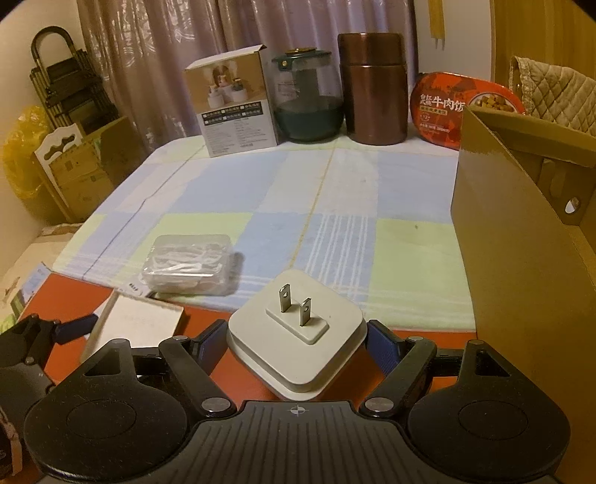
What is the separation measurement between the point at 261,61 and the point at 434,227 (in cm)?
36.2

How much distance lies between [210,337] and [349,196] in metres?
0.27

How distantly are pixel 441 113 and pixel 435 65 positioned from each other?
23.71 inches

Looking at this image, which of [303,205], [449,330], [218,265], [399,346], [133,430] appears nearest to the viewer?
[133,430]

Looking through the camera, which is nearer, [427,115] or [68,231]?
[427,115]

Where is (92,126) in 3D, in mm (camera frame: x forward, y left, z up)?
(1253, 1277, 822)

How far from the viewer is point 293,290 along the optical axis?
0.13m

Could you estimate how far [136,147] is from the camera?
1.03 m

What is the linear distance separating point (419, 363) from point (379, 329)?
41 millimetres

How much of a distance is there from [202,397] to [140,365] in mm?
36

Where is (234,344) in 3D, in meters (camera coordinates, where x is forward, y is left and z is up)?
(0.121, 0.029, -0.040)

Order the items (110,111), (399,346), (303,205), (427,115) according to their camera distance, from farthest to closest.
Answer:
(110,111) > (427,115) > (303,205) > (399,346)

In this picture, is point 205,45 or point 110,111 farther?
point 110,111

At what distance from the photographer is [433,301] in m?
0.21

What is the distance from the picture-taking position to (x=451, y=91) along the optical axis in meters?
0.34

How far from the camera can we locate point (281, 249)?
0.29 meters

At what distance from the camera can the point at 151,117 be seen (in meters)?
1.39

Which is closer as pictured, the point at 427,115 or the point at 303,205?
the point at 303,205

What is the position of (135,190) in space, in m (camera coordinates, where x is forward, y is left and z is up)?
(0.461, 0.311, 0.131)

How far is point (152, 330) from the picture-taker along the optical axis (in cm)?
22.4

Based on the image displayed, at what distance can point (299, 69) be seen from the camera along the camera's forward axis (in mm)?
369

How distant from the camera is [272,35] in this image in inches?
38.86

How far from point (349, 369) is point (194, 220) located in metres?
0.27
